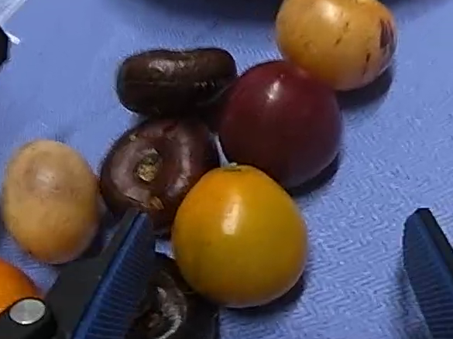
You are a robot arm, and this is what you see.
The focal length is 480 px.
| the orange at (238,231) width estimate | 3.7 cm |
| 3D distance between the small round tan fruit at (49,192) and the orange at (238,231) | 6.5 cm |
